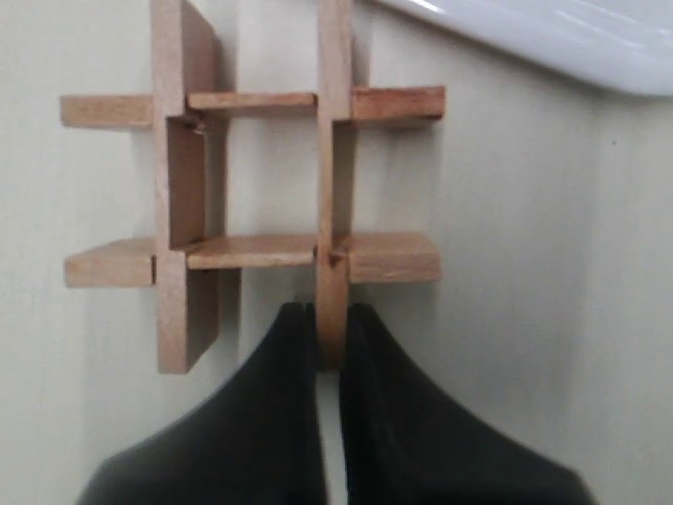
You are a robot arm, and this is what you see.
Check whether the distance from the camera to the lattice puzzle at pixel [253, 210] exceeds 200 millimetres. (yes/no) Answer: no
